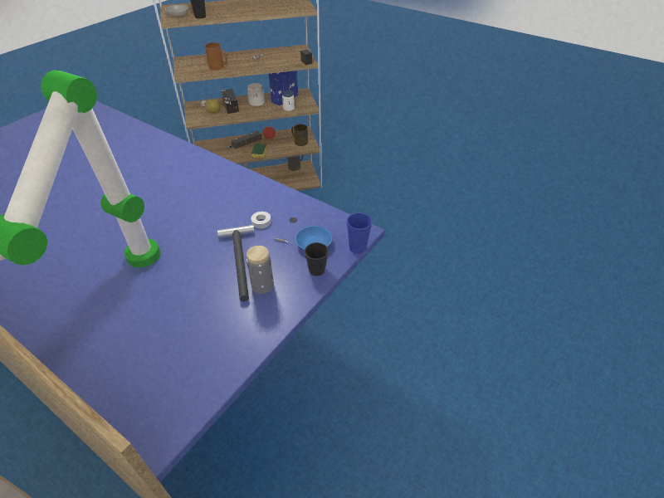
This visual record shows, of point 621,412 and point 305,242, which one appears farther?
point 621,412

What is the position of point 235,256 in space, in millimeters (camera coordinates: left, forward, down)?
(282, 1327, 23)

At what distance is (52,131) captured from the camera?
90.9 centimetres

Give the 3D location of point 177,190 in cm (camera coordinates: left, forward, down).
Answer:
(53.9, 158.4, -20.4)

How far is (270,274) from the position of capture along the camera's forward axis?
1.22m

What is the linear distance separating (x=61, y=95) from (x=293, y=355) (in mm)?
1376

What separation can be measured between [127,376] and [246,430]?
2.664 feet

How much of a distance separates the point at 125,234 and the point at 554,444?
1.68 m

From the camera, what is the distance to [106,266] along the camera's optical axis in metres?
1.32

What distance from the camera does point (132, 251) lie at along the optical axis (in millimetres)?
1301

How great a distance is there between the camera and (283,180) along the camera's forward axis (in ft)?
9.51

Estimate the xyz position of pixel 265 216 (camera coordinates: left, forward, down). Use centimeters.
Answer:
(21.5, 146.1, -10.5)

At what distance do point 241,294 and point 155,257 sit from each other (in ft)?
1.01

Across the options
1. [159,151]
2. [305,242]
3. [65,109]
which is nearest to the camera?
[65,109]

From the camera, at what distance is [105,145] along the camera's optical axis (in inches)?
42.31

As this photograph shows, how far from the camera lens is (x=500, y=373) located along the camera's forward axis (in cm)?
194.0

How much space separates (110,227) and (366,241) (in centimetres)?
81.5

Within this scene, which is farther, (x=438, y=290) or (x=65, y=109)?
(x=438, y=290)

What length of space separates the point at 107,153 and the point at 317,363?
4.061ft

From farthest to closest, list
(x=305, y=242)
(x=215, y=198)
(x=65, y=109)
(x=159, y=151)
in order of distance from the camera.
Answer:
(x=159, y=151) → (x=215, y=198) → (x=305, y=242) → (x=65, y=109)

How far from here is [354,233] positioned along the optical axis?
129.7 centimetres

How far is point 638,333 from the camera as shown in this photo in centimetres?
208.6
